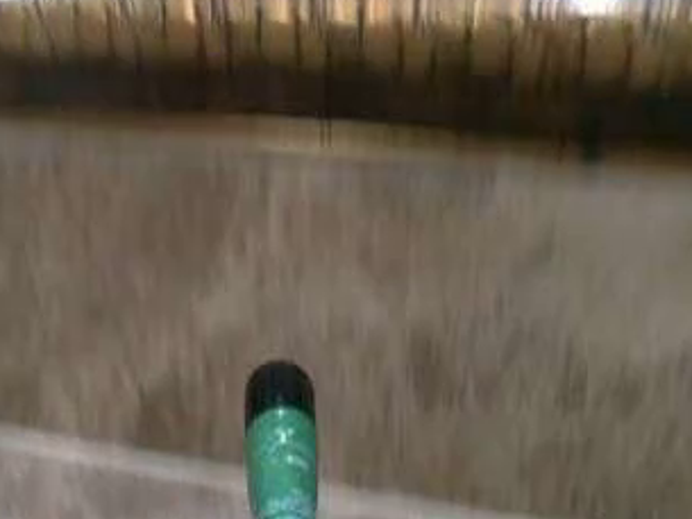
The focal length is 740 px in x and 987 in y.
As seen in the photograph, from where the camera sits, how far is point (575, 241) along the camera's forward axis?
0.306 metres

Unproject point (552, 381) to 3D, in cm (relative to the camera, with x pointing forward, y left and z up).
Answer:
(31.8, -8.4, -3.9)

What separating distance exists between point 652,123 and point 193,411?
0.213m

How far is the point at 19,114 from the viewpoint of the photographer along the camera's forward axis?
0.330 metres

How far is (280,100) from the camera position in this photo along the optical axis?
30.8 centimetres

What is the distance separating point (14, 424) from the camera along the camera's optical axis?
0.366 meters

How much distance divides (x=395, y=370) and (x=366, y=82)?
9.4 centimetres

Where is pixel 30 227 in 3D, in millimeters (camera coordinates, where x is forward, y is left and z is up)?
(341, 152, 12)

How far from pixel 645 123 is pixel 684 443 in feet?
0.327

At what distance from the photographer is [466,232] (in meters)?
0.312

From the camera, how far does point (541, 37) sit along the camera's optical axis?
28.4 cm

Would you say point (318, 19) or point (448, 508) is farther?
point (448, 508)

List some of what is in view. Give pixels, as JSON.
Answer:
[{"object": "green tube", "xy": [282, 461]}]

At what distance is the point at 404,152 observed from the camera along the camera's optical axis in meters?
0.309

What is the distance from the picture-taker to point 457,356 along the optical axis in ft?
1.058

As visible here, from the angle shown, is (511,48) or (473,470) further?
(473,470)

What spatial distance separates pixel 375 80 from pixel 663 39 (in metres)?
0.101
